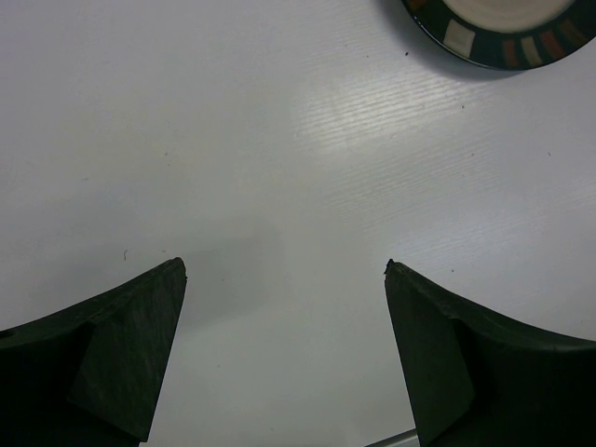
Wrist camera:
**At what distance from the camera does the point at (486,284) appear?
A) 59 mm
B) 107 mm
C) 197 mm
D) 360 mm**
D)

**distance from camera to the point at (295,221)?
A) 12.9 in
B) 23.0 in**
A)

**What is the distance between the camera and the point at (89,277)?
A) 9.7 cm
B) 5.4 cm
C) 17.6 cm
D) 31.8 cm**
D)

